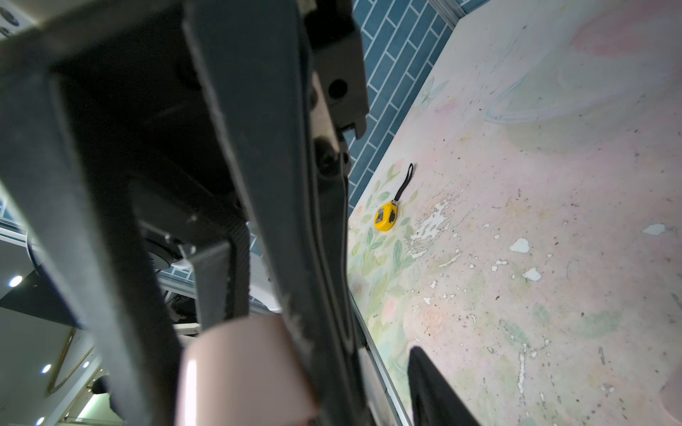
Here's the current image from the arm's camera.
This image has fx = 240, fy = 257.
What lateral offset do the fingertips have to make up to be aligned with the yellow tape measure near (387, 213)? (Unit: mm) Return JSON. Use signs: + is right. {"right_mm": 94}
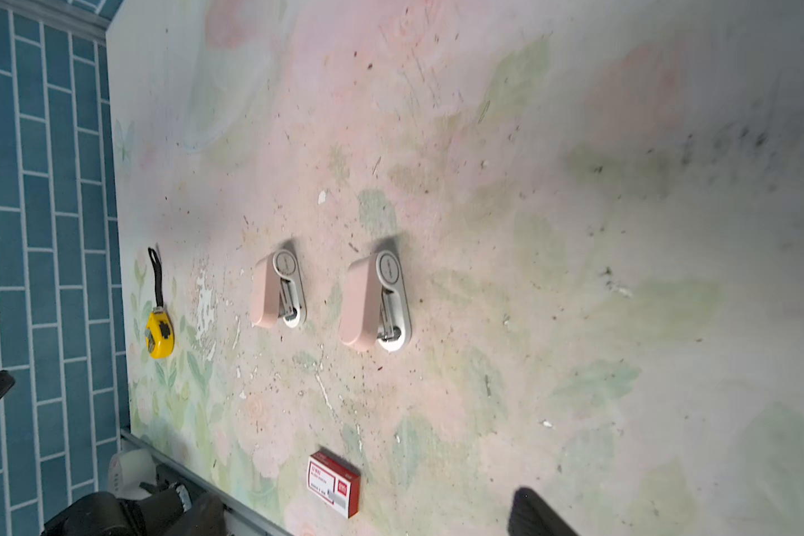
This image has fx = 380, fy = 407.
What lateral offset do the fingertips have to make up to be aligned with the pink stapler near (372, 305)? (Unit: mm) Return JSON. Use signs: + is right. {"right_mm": 10}
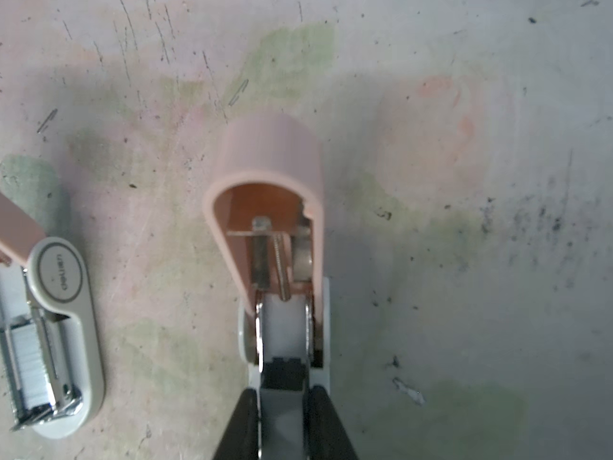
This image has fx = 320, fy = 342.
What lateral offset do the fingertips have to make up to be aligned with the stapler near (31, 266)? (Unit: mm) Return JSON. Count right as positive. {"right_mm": -80}
